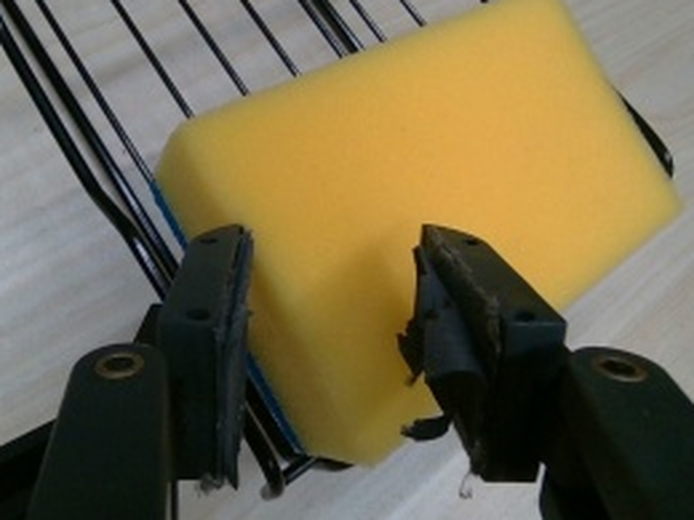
Q1. What's the range from the camera to the bright yellow rectangular foam sponge @ (425, 193)?
A1. 13 cm

Q2. How far away from the viewer does the surface at (36, 329) sit?
A2. 15 cm

Q3. Please estimate how far the bright yellow rectangular foam sponge @ (425, 193) lies from the surface at (353, 4).
A3. 14 cm

